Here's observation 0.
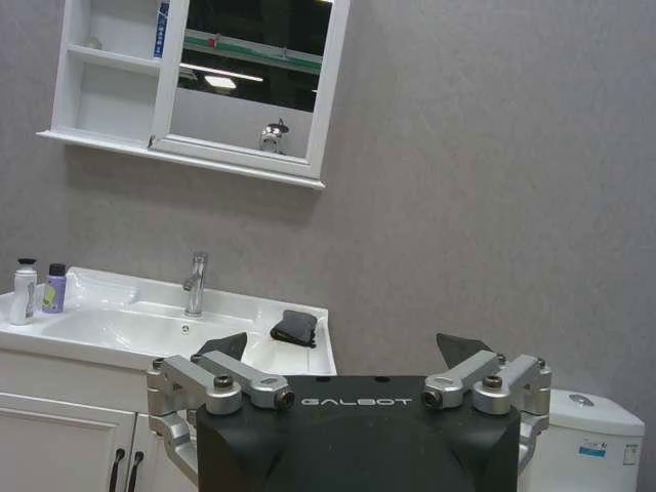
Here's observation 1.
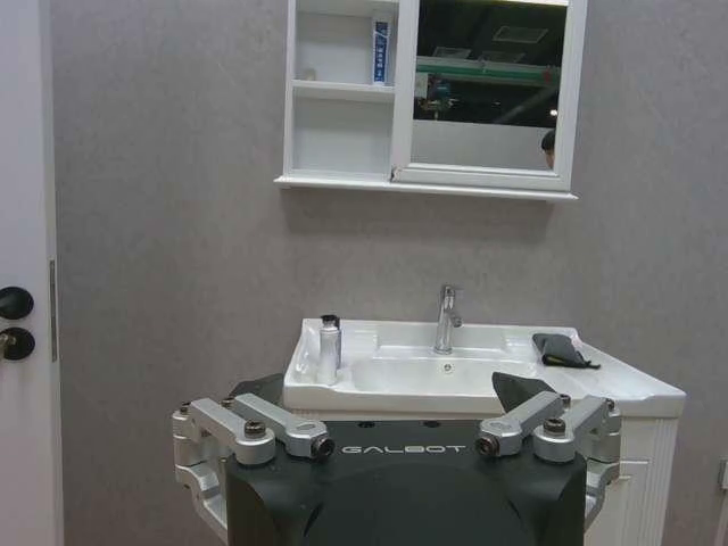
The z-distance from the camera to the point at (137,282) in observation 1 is 1229 mm.
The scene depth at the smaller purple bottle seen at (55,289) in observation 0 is 969 mm.
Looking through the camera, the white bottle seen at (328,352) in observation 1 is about 917 mm away.
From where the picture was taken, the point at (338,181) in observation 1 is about 1115 mm away.
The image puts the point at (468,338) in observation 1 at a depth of 1267 mm.
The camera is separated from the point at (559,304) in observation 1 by 1298 mm.
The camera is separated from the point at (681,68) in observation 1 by 1232 mm.
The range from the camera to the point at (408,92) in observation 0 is 1186 mm.
